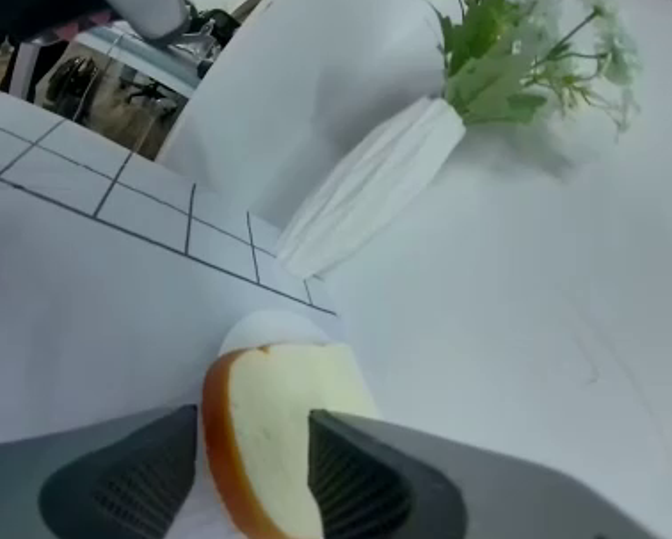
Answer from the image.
Question: distance from the spot at [31, 155] to the plate at [260, 333]? Give it in inches. Just the number.
Answer: 8.2

Question: I'm wondering how far the spot at [109, 75] is from the curved white wall at [320, 52]. Give it in inches. Just the number.
Answer: 95.8

Question: What's the distance from my viewpoint to the plate at [260, 333]? Give it in inches. Just the number.
Answer: 7.1

